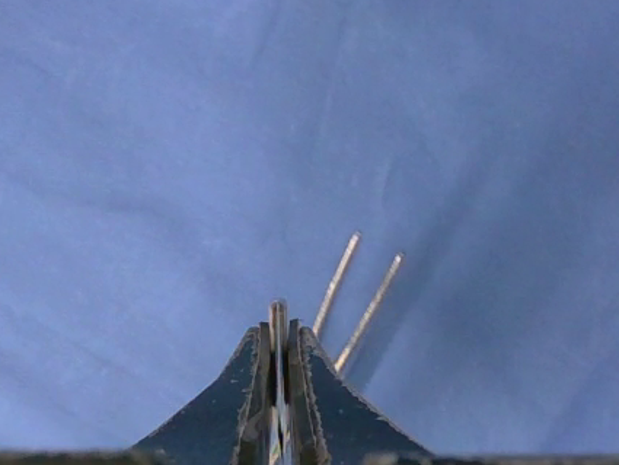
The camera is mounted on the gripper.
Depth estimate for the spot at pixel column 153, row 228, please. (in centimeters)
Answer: 20.4 centimetres
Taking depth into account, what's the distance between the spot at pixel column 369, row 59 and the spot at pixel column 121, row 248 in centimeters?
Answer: 9.9 centimetres
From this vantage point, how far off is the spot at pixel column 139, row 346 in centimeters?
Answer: 21.5 centimetres
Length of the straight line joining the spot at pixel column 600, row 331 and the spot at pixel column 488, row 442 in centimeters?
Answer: 5.1 centimetres
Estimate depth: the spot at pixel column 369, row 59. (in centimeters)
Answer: 18.5 centimetres
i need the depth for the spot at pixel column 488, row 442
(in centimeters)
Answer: 20.9 centimetres
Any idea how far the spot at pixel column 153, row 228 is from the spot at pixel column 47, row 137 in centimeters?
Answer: 4.4 centimetres
